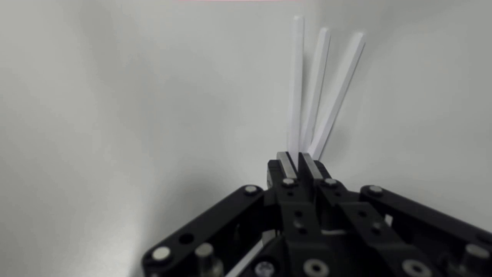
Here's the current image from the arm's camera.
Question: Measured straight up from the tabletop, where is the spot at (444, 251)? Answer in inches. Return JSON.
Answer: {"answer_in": 4.4}

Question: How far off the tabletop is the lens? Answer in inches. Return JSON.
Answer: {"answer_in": 7.2}

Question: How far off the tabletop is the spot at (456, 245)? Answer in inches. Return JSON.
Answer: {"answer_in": 4.5}

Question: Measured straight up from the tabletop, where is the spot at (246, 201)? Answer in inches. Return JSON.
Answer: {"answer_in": 3.5}

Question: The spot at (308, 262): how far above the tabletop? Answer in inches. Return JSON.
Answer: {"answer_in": 5.1}

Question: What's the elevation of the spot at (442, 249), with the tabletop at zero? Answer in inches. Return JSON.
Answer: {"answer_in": 4.4}

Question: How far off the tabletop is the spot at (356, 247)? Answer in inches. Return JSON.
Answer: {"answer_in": 4.6}

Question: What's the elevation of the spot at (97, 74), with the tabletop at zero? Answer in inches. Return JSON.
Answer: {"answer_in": 0.0}

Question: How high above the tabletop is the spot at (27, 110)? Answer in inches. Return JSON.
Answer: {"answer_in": 0.0}

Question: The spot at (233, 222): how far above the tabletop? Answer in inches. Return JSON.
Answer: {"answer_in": 4.0}

